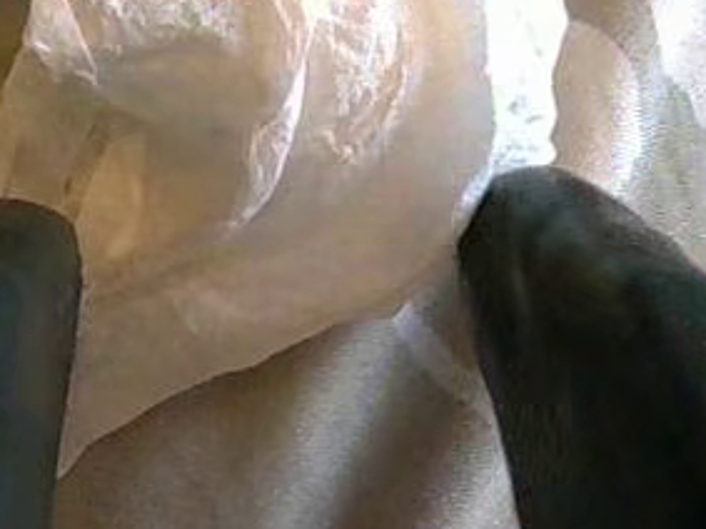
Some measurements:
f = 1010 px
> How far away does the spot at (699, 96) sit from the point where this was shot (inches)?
5in
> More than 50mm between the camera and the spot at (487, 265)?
Yes
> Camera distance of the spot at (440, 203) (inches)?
4in
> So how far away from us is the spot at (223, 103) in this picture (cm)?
9cm
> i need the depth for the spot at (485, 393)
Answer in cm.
11cm
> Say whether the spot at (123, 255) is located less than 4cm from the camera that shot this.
No
